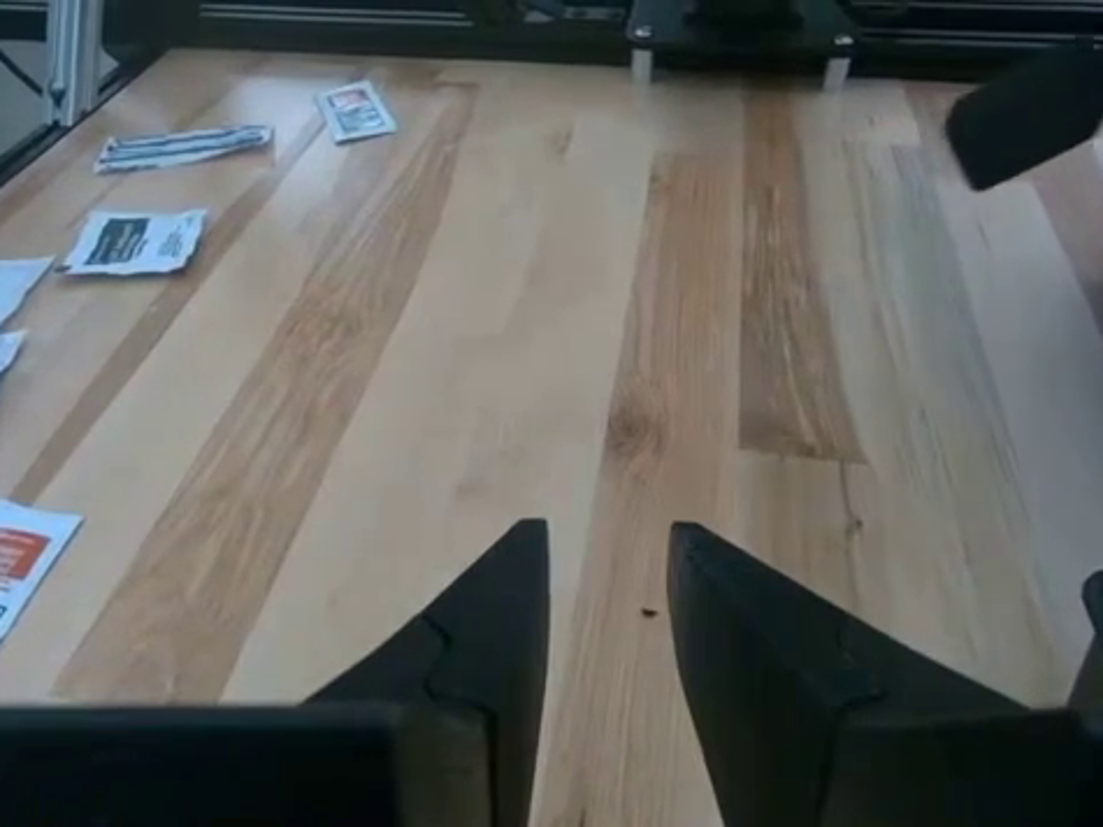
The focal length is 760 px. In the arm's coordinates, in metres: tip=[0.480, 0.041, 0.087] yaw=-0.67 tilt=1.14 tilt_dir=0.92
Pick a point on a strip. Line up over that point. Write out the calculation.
Strip: at (12, 542)
Where the gripper would land: (594, 784)
Gap right in the image ≈ -0.176 m
Gap up in the image ≈ 0.070 m
Image right, in the arm's axes = (cos(yaw), sin(yaw)) = (cos(-0.67), sin(-0.67)) = (0.784, -0.621)
Image up, in the arm's axes = (-sin(yaw), cos(yaw)) = (0.621, 0.784)
Move = gap right · image right + gap up · image up = -0.176 · (0.784, -0.621) + 0.070 · (0.621, 0.784) = (-0.095, 0.164) m
Target = tip + move = (0.480, 0.041) + (-0.095, 0.164) = (0.385, 0.205) m
Length of the move = √((-0.095)² + 0.164²) = 0.190 m
Lined up before moving (within 0.02 m)? 0.190 ≥ 0.02, so no
